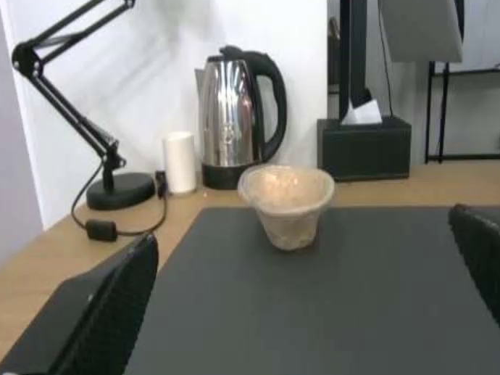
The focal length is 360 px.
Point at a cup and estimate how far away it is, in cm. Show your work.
Location: (179, 144)
Opposite edges: (164, 163), (195, 161)
Span in the image = sqrt((195 - 164)^2 + (163 - 161)^2) = 31 px
Real span ≈ 6.5 cm
Distance = focal length * real span / span in the image = 360 * 6.5 / 31 = 75.5 cm
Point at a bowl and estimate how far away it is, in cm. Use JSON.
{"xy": [288, 196], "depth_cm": 61.3}
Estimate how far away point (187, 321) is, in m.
0.383
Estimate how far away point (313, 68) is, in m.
0.853
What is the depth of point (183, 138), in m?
0.742
